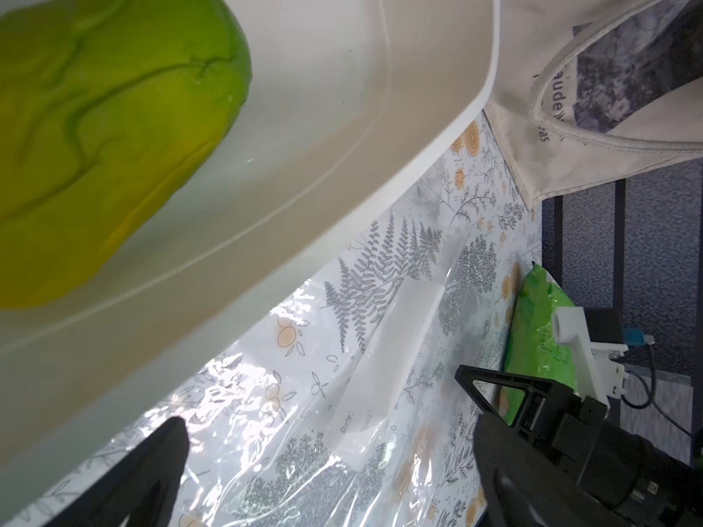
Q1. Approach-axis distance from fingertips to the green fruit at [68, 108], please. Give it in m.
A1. approximately 0.012 m

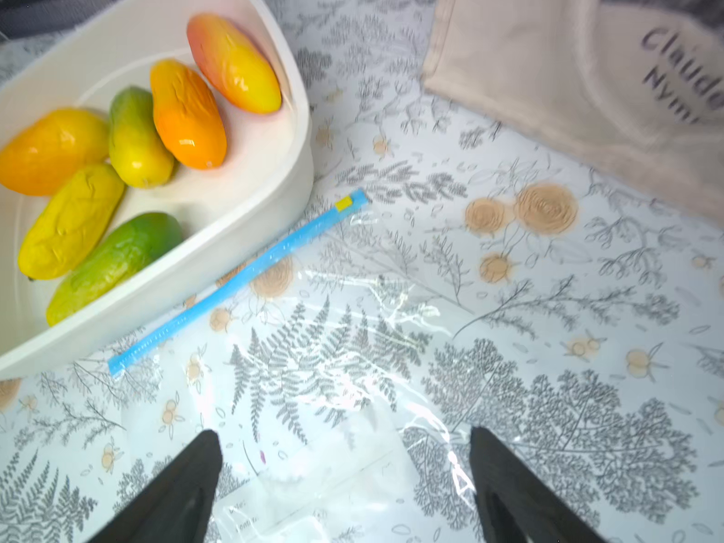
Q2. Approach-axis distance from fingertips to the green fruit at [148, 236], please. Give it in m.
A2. approximately 0.181 m

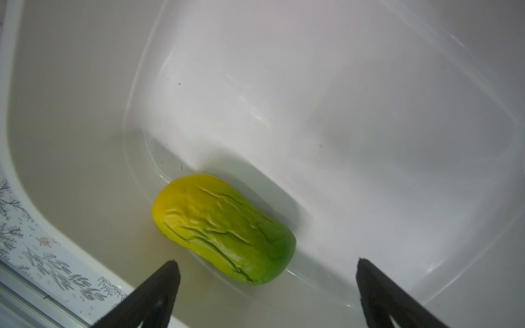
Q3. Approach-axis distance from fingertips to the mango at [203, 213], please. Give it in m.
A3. approximately 0.045 m

